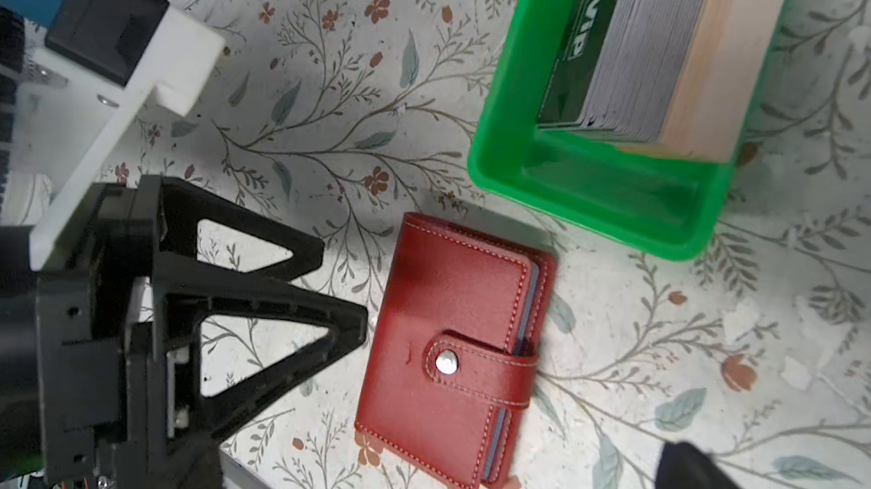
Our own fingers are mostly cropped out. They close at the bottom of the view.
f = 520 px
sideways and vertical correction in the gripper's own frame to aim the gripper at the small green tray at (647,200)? 3.6 in right, 0.8 in down
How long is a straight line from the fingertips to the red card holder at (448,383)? 5.7 in
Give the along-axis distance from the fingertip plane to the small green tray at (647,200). 5.1 in
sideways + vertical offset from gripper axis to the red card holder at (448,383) 0.2 in right, 3.8 in down
